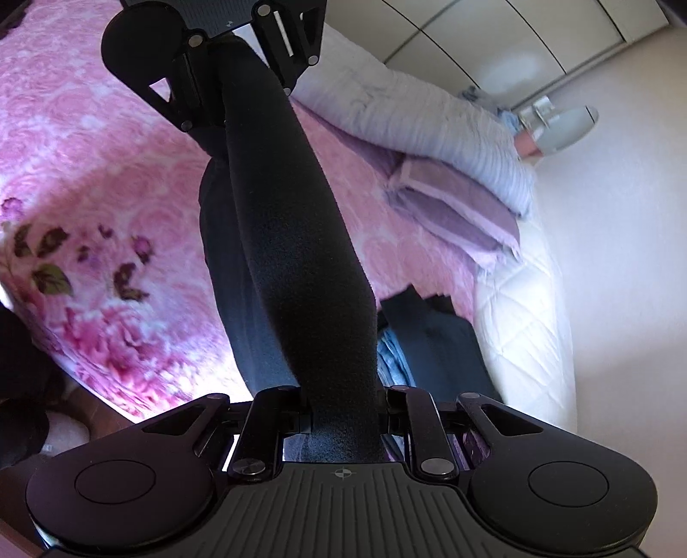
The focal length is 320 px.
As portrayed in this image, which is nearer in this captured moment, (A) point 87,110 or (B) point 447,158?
(A) point 87,110

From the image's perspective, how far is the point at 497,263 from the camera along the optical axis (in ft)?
3.01

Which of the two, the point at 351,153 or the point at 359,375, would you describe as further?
the point at 351,153

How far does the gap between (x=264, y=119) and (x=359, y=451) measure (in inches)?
4.54

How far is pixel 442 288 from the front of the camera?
0.83 metres

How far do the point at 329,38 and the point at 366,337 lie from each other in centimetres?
112.9

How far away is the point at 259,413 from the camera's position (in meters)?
0.08

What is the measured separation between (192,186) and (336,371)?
504 mm

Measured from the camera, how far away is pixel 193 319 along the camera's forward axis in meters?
0.43

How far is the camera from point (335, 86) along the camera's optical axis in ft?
2.56

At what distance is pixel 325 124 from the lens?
0.80 meters

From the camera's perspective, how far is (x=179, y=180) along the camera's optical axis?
0.47 meters

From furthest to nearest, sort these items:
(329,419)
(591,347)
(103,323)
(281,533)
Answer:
(591,347) → (103,323) → (329,419) → (281,533)

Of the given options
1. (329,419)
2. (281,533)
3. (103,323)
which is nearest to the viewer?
(281,533)

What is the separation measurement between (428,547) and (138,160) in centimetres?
59.3

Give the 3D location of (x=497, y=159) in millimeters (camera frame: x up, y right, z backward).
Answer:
(420, 500, -824)

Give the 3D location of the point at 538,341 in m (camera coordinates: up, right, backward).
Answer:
(-0.121, 0.546, -0.724)

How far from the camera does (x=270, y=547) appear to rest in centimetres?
3.7

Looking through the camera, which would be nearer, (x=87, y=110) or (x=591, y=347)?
(x=87, y=110)

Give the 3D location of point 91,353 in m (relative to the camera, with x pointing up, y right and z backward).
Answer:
(-0.074, -0.315, -0.326)

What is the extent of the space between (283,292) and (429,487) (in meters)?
0.07

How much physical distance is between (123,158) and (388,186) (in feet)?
2.22

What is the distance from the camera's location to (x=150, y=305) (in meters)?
0.40
